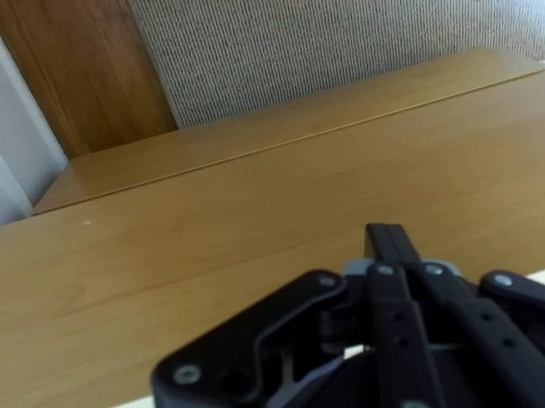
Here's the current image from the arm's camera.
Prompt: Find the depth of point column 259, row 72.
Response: about 795 millimetres

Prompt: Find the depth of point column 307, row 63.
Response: about 799 millimetres

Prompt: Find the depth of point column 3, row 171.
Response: about 691 millimetres

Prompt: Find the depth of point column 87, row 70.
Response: about 770 millimetres

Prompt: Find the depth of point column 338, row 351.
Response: about 123 millimetres

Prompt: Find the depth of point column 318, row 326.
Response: about 119 millimetres

